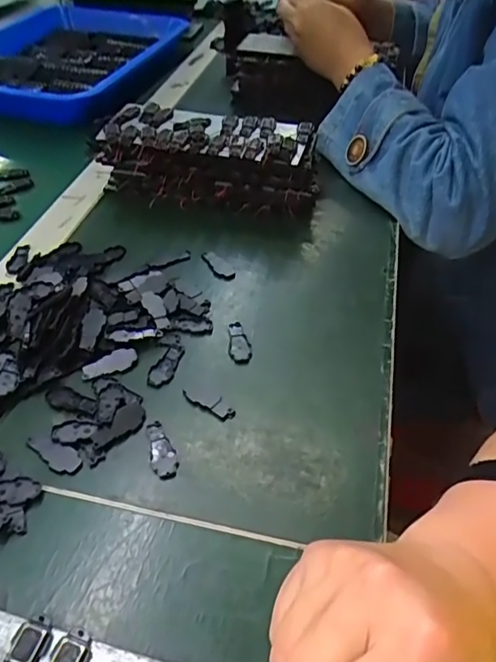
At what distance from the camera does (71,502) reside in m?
0.306

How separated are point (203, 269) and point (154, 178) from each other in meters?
0.127

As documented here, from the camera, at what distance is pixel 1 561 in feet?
0.922

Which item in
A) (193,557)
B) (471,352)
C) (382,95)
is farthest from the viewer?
(471,352)

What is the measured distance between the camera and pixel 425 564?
21.5 cm

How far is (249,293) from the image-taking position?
0.437 m

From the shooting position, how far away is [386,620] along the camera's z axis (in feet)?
0.586

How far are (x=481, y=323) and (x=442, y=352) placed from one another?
7.1 cm

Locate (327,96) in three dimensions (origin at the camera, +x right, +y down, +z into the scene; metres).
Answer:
(0.095, -0.279, 0.635)

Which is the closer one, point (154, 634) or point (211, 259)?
point (154, 634)

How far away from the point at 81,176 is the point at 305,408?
0.360 meters

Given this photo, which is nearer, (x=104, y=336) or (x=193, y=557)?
(x=193, y=557)

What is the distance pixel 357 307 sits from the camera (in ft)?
1.423

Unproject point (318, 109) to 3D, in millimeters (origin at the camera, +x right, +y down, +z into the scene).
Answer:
(90, -280, 673)

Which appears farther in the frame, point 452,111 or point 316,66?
point 316,66

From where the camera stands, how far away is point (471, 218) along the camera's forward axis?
18.57 inches

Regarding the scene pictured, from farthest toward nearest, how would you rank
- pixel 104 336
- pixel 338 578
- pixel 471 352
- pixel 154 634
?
pixel 471 352 > pixel 104 336 > pixel 154 634 > pixel 338 578

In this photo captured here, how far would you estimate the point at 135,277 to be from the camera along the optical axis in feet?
1.433

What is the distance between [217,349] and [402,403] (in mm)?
497

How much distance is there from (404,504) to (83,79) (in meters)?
0.799

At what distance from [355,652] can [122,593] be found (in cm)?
13.8

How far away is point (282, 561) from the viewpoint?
0.280 metres

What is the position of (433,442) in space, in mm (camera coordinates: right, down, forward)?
(288, 173, 826)
